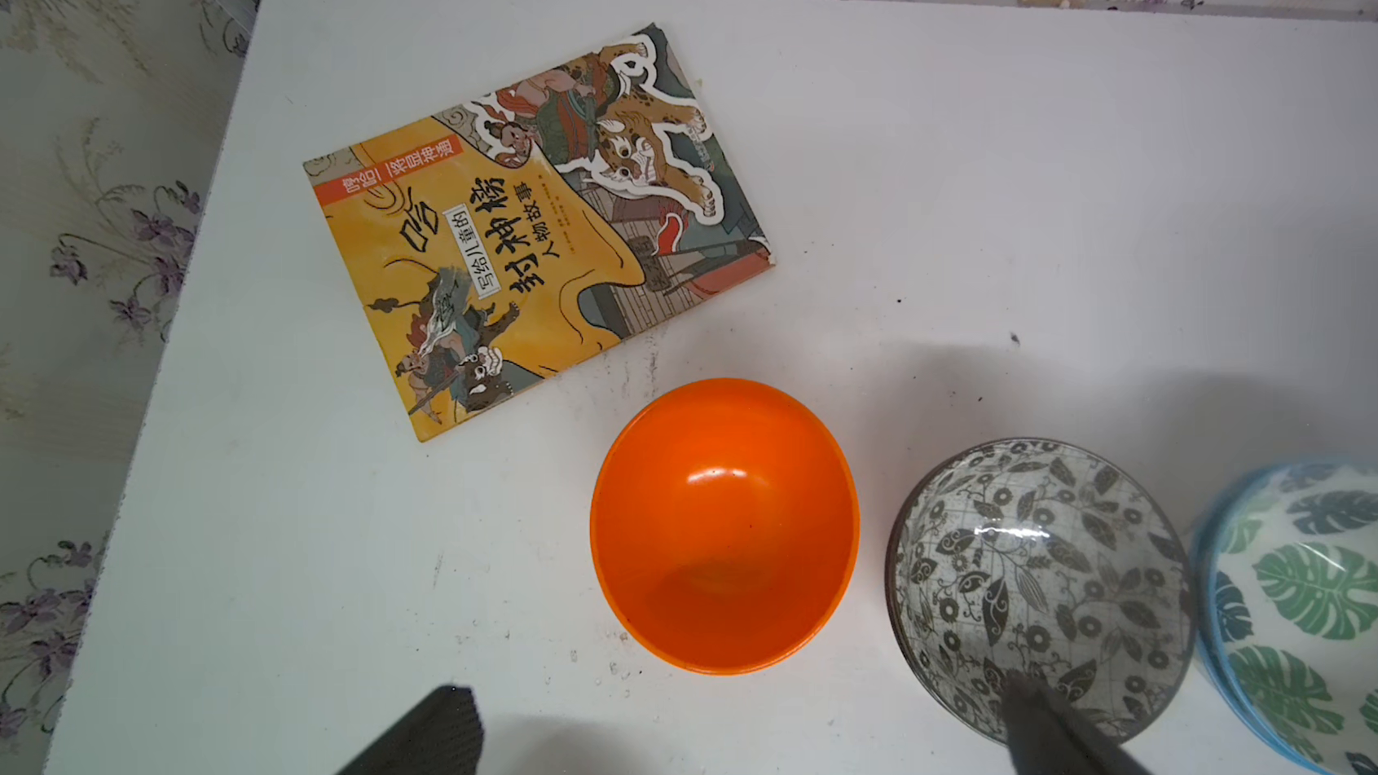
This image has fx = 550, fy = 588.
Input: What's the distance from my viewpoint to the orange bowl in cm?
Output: 27.9 cm
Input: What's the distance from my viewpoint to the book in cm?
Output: 33.3 cm
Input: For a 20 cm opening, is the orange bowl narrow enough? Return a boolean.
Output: True
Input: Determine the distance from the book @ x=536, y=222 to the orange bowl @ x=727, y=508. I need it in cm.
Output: 19.9 cm
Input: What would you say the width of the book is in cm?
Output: 22.9 cm
